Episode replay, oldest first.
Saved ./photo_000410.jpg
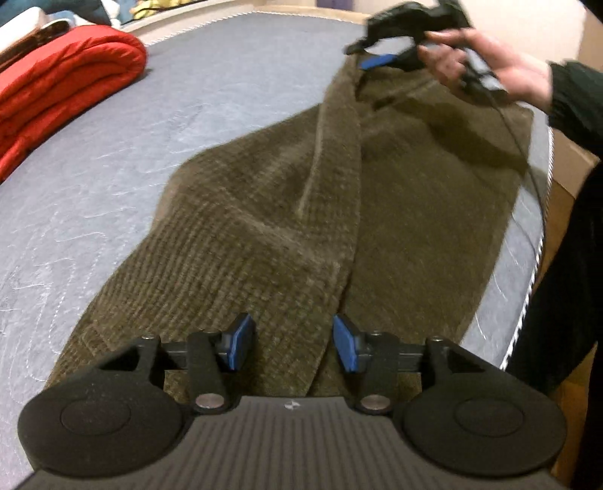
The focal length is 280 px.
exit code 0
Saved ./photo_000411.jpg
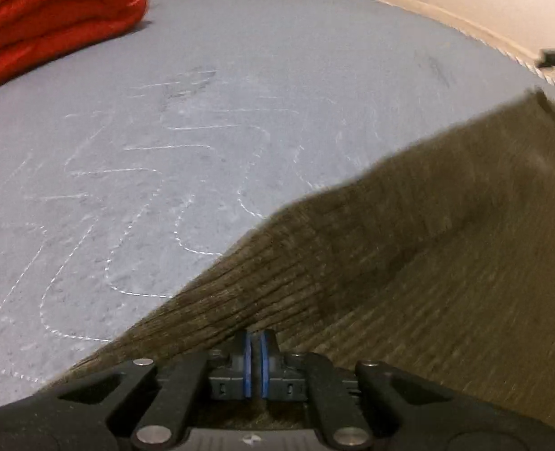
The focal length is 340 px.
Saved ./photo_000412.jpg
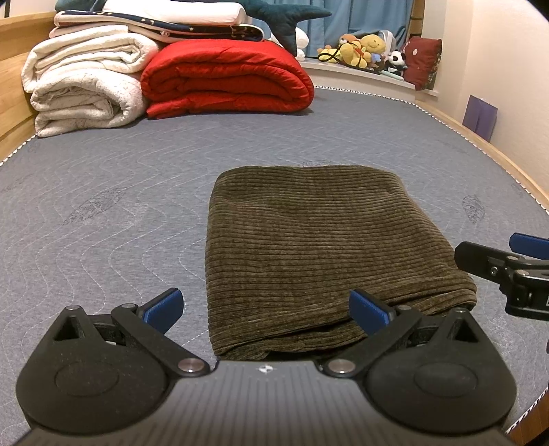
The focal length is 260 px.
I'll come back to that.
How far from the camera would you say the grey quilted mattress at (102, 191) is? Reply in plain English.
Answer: About 0.435m from the camera.
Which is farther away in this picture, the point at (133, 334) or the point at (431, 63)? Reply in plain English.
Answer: The farther one is the point at (431, 63).
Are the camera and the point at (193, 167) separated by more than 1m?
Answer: no
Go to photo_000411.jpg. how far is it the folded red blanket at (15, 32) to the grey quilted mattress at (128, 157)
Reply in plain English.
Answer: ~0.528m
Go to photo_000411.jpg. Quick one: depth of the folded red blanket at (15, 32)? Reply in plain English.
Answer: It's roughly 0.430m from the lens.
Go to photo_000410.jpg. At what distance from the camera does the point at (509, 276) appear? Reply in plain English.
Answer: 0.221m.
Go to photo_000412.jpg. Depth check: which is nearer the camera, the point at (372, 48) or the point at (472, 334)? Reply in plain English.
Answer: The point at (472, 334) is nearer the lens.
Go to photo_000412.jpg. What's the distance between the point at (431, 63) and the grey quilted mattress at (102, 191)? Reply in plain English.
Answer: The distance is about 1.773m.
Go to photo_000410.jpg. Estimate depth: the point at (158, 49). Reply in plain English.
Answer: It's roughly 0.853m from the lens.
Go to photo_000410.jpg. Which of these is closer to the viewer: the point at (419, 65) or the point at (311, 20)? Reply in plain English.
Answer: That would be the point at (419, 65).
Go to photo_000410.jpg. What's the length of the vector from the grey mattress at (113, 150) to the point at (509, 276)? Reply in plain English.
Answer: approx 0.589m
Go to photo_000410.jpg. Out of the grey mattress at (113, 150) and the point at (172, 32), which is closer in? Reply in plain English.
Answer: I'd say the grey mattress at (113, 150).
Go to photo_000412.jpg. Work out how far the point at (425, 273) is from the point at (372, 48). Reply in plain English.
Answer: roughly 1.632m
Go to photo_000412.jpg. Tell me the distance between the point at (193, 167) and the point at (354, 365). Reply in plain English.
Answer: They're about 0.509m apart.
